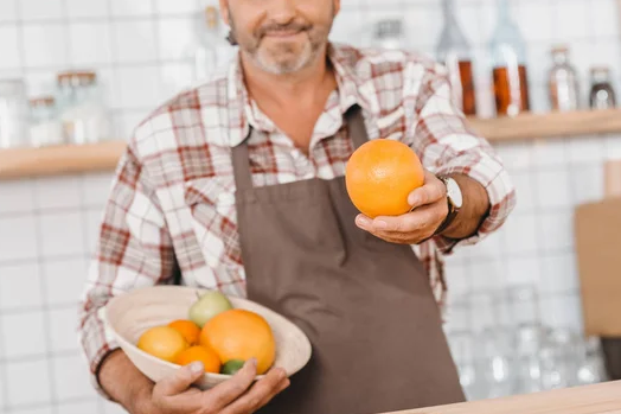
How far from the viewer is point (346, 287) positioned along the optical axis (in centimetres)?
128

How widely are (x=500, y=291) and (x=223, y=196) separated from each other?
1.21m

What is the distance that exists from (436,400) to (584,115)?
1192mm

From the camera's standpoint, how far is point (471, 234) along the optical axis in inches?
47.2

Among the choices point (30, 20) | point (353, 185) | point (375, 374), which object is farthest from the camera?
point (30, 20)

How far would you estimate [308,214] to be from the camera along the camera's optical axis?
1.30 metres

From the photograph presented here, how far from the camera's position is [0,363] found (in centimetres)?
212

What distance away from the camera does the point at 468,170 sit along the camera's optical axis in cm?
120

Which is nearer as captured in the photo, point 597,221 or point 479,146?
point 479,146

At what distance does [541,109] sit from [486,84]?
233mm

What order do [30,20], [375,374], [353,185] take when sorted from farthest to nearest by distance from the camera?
1. [30,20]
2. [375,374]
3. [353,185]

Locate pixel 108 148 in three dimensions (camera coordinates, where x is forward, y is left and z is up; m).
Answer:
(1.96, 0.45, 0.13)

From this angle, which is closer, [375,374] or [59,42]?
[375,374]

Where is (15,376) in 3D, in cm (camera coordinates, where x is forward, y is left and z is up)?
(212, 71, -41)

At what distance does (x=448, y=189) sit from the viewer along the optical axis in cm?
105

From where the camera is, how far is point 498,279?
92.9 inches

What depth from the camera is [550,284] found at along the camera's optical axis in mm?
2389

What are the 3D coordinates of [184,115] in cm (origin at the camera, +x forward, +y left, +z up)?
(139, 20, 15)

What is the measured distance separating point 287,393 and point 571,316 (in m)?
1.36

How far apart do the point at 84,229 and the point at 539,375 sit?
1.18 metres

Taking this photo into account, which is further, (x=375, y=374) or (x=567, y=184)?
(x=567, y=184)

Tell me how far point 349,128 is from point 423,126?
0.12 m

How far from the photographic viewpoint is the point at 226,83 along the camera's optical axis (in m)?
1.42
